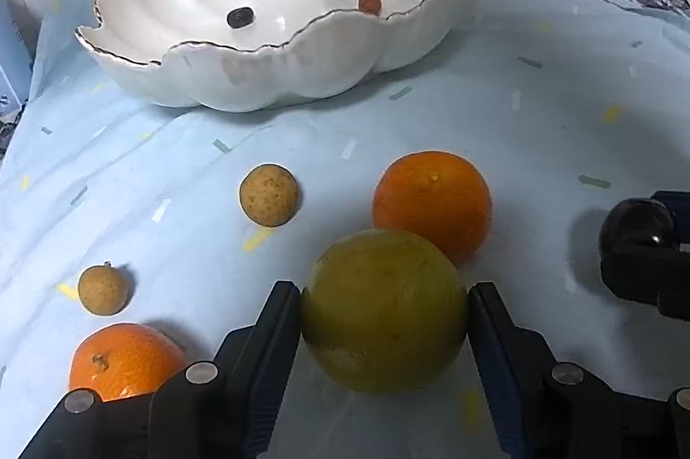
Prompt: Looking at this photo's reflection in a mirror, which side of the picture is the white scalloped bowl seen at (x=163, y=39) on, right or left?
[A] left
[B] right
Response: [B] right

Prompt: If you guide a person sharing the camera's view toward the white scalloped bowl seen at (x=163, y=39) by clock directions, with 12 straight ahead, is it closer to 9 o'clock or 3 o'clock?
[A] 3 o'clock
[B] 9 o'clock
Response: [B] 9 o'clock

